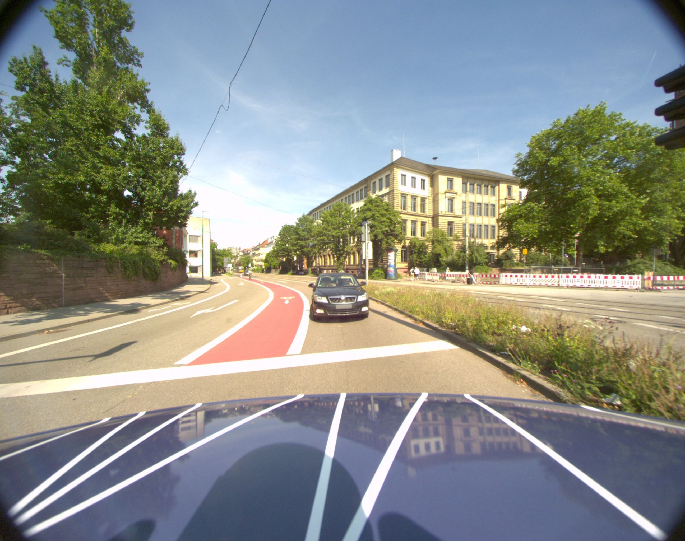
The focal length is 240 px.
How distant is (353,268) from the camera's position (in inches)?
2104

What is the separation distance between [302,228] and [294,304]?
50.8 meters

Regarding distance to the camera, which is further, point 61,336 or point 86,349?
point 61,336

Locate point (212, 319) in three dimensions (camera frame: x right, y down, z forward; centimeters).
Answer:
(-478, 169, 875)

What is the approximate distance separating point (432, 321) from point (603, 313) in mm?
7400

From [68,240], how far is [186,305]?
19.2 feet

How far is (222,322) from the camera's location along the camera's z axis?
8141 millimetres

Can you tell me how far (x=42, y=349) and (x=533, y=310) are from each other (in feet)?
49.6

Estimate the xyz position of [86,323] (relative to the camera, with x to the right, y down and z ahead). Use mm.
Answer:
(-9014, 1753, 8428)

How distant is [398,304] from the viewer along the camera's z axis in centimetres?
886

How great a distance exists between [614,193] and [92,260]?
43.7 meters

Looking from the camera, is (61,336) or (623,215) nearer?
(61,336)

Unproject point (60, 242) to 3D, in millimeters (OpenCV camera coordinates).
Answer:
(-12963, -1419, 11022)

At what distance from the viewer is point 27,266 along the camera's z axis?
9426 mm

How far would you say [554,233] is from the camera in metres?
29.6

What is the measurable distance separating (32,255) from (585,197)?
4416 centimetres

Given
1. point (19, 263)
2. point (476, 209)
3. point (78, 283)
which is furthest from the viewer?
point (476, 209)

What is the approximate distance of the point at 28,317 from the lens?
358 inches

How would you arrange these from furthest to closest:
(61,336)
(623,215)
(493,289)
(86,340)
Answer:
(623,215), (493,289), (61,336), (86,340)

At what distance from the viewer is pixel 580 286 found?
748 inches

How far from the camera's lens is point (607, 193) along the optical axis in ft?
85.9

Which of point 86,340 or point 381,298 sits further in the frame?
point 381,298

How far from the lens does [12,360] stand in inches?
199
